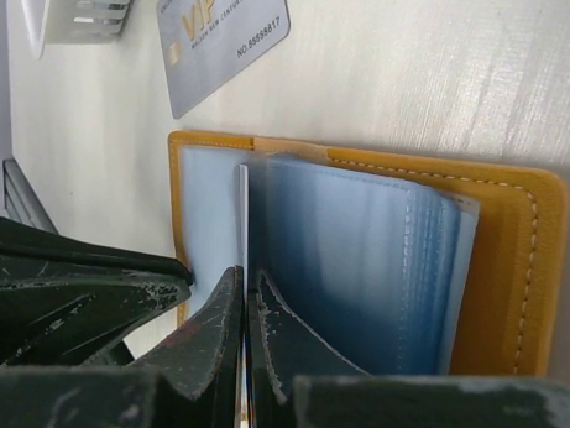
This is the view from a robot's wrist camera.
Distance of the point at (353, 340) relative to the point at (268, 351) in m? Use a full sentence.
The vector from the point at (268, 351) to the point at (353, 340) has a length of 0.039m.
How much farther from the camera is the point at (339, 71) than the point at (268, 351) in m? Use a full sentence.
Relative to the point at (268, 351), the point at (339, 71) is further back by 0.043m.
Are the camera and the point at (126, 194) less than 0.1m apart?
no
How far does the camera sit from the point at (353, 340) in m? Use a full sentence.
The point at (353, 340) lies at roughly 0.117m from the camera.
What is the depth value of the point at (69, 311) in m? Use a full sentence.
Relative to the camera, the point at (69, 311) sits at a depth of 0.183m.
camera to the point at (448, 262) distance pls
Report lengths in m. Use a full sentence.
The camera is separated from the point at (448, 262) by 0.094m.
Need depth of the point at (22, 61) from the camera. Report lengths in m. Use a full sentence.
The camera's distance to the point at (22, 61) comes out to 0.478m.
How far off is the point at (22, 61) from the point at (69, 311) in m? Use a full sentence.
The real-world distance between the point at (69, 311) and the point at (22, 61) is approximately 0.398m.
